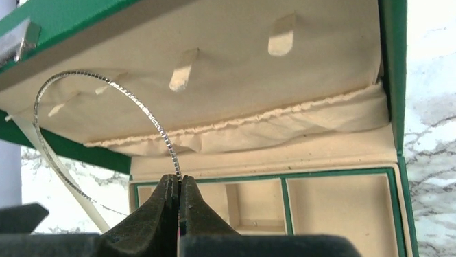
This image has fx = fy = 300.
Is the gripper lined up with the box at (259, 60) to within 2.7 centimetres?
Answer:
no
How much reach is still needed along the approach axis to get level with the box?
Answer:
3.1 centimetres
